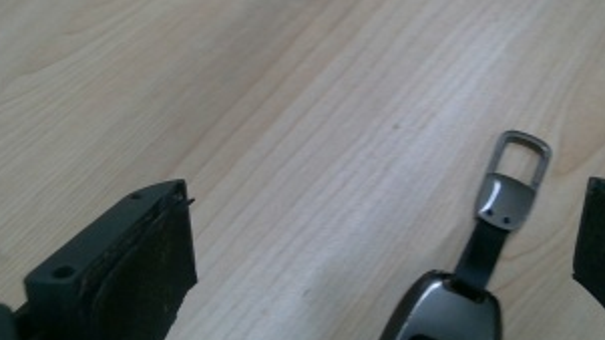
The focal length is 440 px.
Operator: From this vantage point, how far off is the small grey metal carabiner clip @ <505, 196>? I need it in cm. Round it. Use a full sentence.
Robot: The small grey metal carabiner clip @ <505, 196> appears at a camera distance of 17 centimeters.
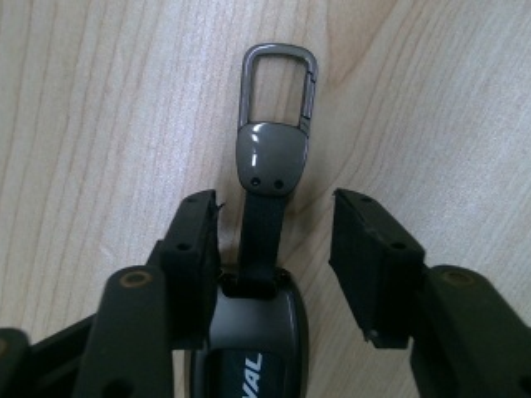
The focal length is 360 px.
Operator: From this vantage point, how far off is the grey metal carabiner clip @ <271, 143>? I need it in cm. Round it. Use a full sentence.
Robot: The grey metal carabiner clip @ <271, 143> appears at a camera distance of 10 centimeters.
